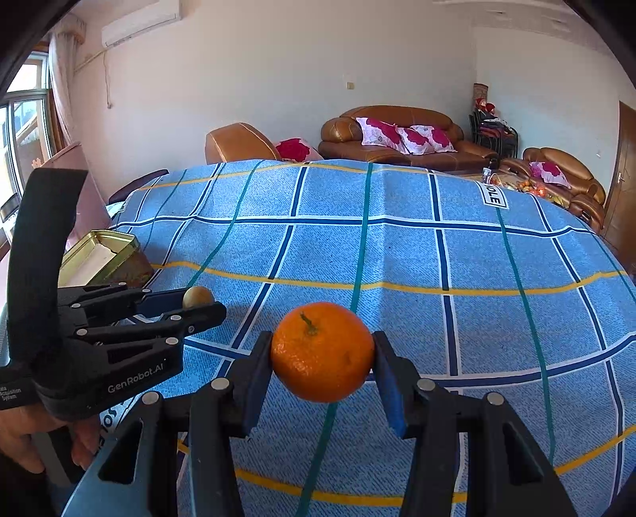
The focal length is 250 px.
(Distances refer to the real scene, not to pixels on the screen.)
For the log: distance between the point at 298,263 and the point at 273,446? approx. 16.1 cm
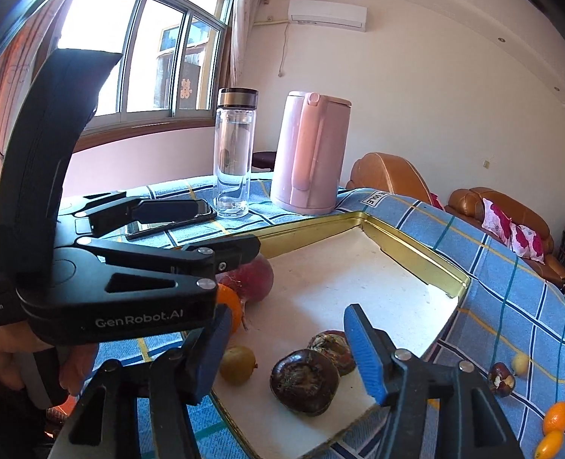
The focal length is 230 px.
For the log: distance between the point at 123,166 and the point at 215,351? approx. 143.7 cm
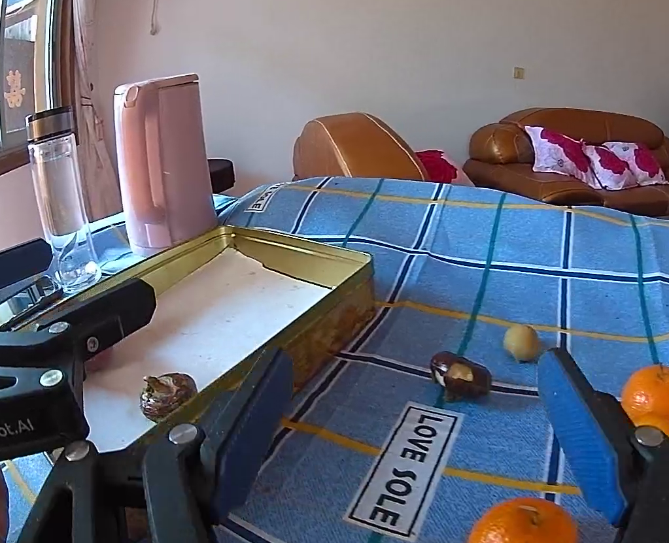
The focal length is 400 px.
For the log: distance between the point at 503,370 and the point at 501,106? approx. 281.7 cm
